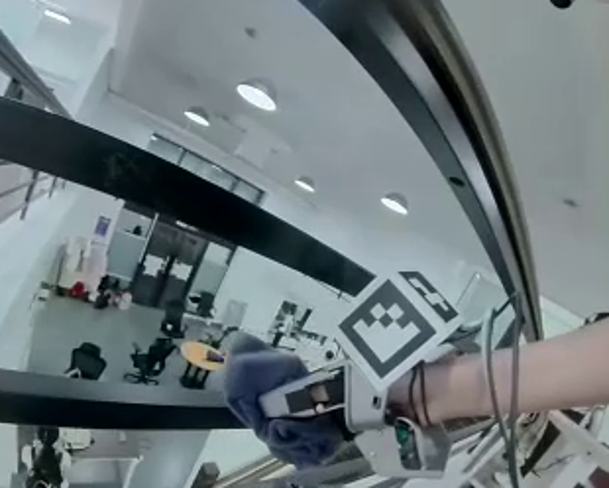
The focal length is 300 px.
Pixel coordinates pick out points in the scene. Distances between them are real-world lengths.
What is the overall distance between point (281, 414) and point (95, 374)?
4441mm

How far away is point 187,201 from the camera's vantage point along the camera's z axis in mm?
200

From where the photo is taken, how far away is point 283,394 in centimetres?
24.7

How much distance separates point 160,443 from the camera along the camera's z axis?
349.7cm

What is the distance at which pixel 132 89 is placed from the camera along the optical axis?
250.40 inches

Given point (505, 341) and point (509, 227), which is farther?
point (505, 341)

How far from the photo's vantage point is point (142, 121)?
6.86 meters

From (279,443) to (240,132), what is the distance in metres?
7.35

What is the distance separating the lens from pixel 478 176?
375 millimetres

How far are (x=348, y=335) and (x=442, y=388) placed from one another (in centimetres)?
9.0

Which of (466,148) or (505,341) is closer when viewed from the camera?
(466,148)

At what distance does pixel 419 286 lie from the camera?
21.7cm

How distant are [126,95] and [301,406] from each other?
333.83 inches

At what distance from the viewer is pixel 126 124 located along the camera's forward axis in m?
6.63

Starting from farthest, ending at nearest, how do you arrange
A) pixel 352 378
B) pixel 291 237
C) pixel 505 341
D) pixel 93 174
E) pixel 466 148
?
pixel 505 341 > pixel 466 148 > pixel 291 237 > pixel 352 378 > pixel 93 174

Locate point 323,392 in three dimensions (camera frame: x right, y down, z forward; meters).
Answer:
(0.017, 0.124, 0.229)

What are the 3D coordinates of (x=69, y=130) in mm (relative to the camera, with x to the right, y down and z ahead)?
(-135, -76, 153)

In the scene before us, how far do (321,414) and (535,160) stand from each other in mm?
4526

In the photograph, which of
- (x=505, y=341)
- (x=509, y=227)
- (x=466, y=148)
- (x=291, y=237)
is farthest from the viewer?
(x=505, y=341)

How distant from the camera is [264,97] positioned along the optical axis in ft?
12.40

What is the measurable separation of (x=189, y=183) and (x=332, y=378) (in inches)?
7.28

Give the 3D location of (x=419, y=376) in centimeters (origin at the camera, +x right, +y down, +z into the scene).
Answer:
(9.4, 10.1, 21.1)

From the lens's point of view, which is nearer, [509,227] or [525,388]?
[525,388]
